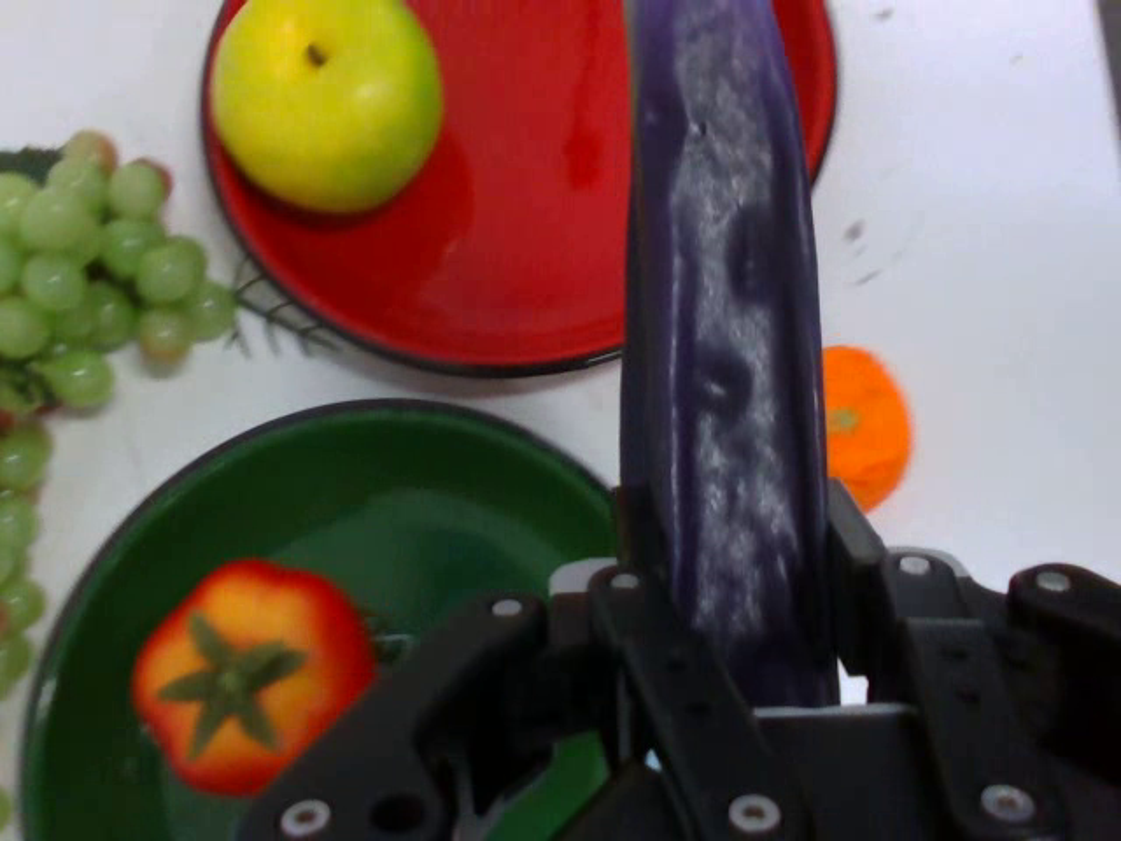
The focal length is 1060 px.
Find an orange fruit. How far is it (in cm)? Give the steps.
Pixel: (866, 410)
Edge pixels: (865, 351), (872, 507)
Span in the image = √((872 - 865)² + (507 - 351)²) = 156 px
Real span ≈ 5.1 cm
Depth = focal length × real span / span in the image = 1060 × 5.1 / 156 = 34.7 cm
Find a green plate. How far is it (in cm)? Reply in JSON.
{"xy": [426, 507], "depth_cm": 37.7}
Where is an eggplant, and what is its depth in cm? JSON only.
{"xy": [722, 447], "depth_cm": 17.3}
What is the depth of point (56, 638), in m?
0.34
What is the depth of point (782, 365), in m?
0.17
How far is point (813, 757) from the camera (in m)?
0.11
